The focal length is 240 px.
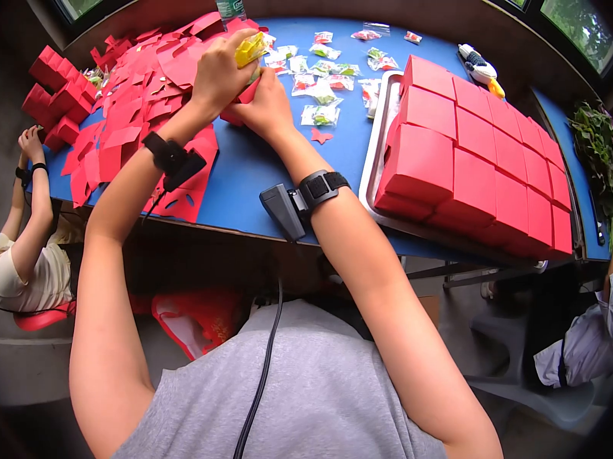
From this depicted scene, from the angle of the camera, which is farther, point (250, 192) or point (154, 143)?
point (250, 192)

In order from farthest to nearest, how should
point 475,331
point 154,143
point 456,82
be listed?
point 475,331 → point 456,82 → point 154,143

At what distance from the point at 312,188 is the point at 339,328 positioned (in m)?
0.286

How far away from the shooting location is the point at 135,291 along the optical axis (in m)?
0.779

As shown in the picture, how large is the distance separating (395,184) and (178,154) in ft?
0.861

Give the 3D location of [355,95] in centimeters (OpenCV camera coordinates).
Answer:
(8.6, -23.1, 35.5)

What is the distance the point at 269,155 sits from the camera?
13.53 inches

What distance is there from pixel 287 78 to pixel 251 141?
0.154 m

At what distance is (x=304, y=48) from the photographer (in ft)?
1.298

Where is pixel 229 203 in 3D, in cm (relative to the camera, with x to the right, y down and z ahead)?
(-10.8, -3.6, 32.2)

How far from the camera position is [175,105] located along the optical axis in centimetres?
34.4

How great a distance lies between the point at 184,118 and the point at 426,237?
34.4cm

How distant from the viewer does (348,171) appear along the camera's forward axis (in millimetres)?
332

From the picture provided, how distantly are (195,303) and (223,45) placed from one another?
874 mm

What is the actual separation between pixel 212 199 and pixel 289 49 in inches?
13.87

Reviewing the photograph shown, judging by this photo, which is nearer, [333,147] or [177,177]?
[177,177]

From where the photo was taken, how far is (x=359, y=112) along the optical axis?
0.348m

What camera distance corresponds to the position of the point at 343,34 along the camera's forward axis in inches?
16.10

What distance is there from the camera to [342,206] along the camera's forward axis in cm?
26.3

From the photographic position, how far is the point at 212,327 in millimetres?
749

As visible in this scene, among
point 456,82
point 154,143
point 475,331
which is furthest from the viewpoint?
point 475,331

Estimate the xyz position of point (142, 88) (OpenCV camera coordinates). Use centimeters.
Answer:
(-33.9, -28.9, 33.4)

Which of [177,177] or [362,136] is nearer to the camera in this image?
[177,177]
